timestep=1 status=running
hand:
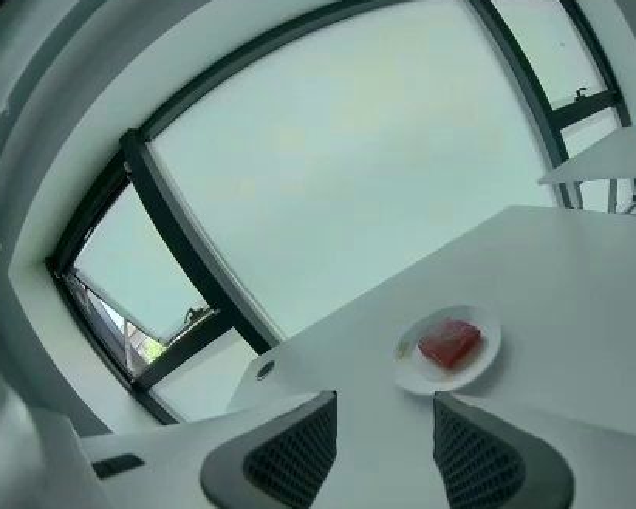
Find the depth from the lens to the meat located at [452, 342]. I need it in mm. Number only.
222
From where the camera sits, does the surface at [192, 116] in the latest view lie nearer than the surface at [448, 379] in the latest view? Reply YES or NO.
NO
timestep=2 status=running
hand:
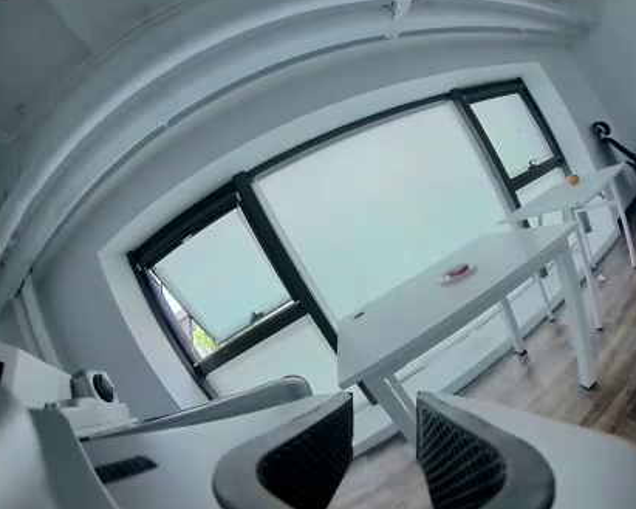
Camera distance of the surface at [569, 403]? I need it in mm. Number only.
485
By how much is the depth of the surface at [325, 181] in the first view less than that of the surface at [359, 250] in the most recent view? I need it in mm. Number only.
544
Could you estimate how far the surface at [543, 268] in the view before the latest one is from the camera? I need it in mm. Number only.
233
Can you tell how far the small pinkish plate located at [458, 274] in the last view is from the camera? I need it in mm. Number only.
690
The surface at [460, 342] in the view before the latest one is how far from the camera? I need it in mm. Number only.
215
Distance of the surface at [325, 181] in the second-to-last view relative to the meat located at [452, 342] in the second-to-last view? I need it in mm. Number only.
786
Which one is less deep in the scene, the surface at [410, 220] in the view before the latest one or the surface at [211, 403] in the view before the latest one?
surface at [410, 220] in the view before the latest one
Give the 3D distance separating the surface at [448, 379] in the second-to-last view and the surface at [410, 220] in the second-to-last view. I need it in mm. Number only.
781
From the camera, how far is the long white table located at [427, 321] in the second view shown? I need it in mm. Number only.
533
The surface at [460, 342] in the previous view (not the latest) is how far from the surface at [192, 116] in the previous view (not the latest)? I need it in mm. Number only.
1183
